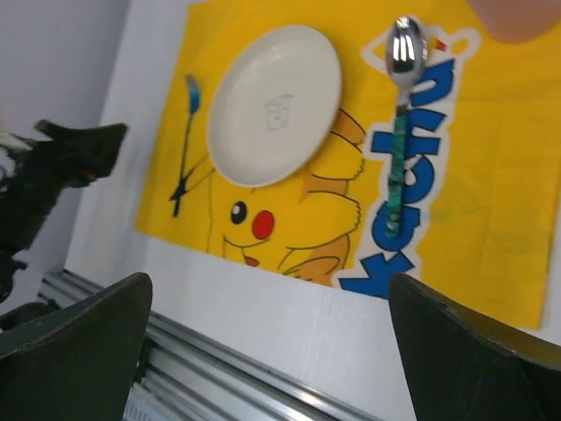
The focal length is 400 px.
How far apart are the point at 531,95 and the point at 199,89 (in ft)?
1.436

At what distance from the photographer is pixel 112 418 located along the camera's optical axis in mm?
111

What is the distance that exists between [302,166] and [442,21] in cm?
19.5

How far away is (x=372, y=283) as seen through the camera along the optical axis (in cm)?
36.9

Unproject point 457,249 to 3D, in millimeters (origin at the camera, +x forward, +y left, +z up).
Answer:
(331, -148, -32)

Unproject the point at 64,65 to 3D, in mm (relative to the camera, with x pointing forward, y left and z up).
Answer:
(800, 434, 291)

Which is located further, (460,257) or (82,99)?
(82,99)

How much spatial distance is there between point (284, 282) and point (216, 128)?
23.0 centimetres

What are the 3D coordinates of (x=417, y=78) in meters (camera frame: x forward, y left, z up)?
(0.385, -0.132, 0.126)

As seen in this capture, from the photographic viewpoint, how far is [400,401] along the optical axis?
33.3cm

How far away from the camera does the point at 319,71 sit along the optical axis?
1.498ft

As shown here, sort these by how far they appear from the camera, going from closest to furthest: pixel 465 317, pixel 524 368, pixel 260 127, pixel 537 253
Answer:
pixel 524 368 < pixel 465 317 < pixel 537 253 < pixel 260 127

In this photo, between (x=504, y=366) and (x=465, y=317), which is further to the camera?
(x=465, y=317)

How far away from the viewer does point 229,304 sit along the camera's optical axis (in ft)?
1.561

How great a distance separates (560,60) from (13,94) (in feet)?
2.761

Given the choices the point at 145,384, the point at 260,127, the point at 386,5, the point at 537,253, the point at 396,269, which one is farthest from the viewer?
the point at 145,384

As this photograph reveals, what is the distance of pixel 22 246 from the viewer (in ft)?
1.608

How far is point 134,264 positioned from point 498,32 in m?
0.548

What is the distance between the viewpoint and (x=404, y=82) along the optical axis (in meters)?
0.390

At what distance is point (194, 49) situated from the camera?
631mm

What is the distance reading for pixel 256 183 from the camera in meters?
0.465

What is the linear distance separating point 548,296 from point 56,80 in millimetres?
878

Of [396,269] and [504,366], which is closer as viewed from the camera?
[504,366]
